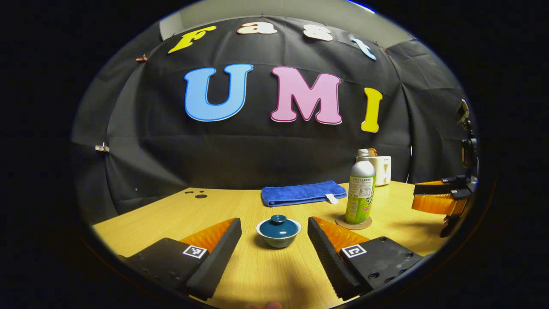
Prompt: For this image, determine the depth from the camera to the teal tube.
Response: No teal tube in view, so I can't say.

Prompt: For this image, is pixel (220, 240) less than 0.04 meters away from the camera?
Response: No

